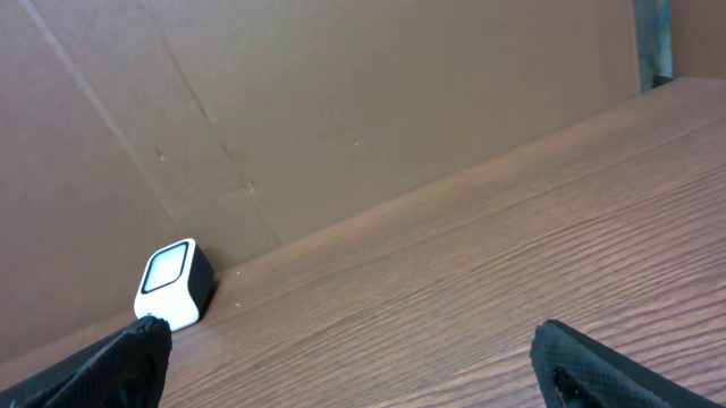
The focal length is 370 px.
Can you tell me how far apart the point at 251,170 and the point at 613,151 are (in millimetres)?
540

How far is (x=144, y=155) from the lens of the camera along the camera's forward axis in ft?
1.935

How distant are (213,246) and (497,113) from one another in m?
0.544

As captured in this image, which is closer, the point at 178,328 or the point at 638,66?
the point at 178,328

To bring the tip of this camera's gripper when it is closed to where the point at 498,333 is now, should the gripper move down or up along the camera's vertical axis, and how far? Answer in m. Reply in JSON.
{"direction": "down", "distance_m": 0.079}

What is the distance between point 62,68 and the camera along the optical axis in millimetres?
532

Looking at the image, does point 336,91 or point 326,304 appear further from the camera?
point 336,91

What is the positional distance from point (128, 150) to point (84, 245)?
20.2 centimetres

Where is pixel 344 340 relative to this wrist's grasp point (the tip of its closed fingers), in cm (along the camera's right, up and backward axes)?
(-1.6, -11.0, -28.9)

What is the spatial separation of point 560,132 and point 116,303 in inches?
33.78

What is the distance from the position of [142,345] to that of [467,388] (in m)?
0.265

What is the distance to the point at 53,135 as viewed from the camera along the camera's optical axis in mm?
566

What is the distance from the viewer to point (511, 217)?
1.505ft

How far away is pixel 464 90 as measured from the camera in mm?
594

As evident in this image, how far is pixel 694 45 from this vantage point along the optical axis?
569 mm

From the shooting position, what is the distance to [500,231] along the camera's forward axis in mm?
441

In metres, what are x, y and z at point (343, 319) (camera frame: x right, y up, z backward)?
(-0.019, -0.132, -0.417)

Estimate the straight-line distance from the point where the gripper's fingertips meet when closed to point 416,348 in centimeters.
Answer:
26.7

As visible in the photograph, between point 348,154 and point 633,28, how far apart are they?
19.56 inches

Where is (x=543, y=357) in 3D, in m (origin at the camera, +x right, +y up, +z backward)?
(0.045, -0.038, -0.090)

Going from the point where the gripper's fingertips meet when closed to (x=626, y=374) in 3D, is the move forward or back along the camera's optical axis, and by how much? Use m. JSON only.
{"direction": "back", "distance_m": 0.030}

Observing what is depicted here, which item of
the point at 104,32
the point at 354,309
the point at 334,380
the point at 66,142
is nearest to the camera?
the point at 334,380

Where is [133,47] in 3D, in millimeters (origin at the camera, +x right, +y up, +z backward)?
(-329, 226, -530)

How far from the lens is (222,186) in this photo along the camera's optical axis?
2.032 feet

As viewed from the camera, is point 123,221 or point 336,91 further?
point 123,221

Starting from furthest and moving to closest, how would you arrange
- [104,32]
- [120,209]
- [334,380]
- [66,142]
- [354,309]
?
[120,209], [66,142], [104,32], [354,309], [334,380]

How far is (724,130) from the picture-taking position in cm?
44.0
